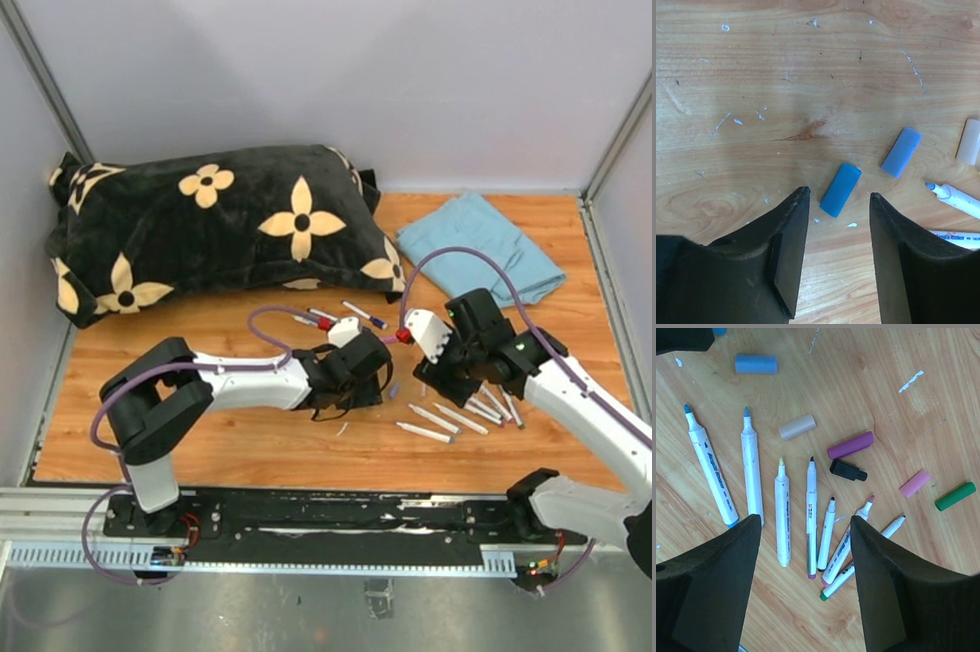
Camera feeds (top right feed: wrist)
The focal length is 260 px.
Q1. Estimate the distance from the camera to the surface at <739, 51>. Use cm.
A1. About 11.9 cm.

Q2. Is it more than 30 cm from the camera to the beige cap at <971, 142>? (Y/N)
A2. N

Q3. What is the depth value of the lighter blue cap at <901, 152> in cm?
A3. Roughly 15.4 cm.

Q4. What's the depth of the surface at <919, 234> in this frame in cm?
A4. Estimated at 8.4 cm.

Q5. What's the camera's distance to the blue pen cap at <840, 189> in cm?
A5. Depth: 15.0 cm.

